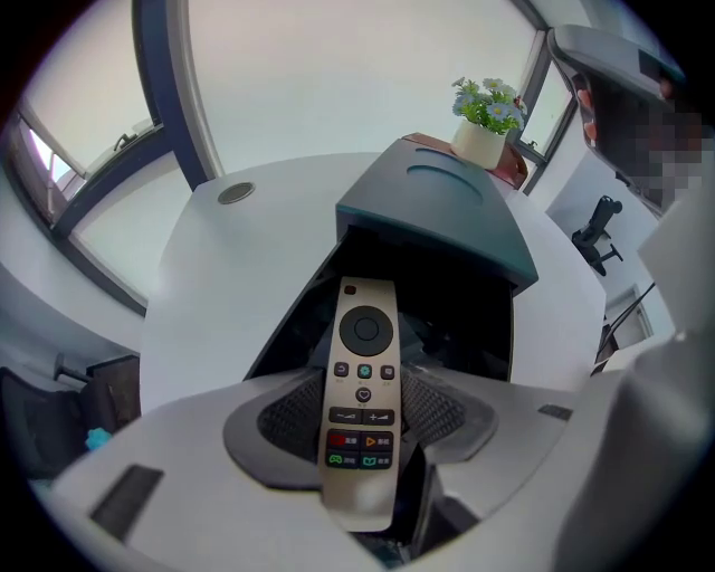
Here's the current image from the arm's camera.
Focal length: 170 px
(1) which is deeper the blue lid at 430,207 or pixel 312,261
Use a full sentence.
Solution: Depth comparison of the blue lid at 430,207 and pixel 312,261: the farther is pixel 312,261.
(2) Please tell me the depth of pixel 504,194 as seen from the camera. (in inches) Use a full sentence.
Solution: The picture puts pixel 504,194 at a depth of 10.7 inches.
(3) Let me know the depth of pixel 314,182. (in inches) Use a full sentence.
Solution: The scene depth at pixel 314,182 is 9.2 inches.
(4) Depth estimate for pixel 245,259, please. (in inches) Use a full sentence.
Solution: From the viewpoint of this photo, pixel 245,259 is 5.9 inches away.
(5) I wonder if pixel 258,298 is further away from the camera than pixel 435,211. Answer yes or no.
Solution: Yes
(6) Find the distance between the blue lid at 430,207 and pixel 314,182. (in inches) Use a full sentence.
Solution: From the blue lid at 430,207 to pixel 314,182 it is 7.9 inches.
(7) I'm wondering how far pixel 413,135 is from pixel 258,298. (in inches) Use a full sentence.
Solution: A string stretched from pixel 258,298 to pixel 413,135 would measure 18.7 inches.
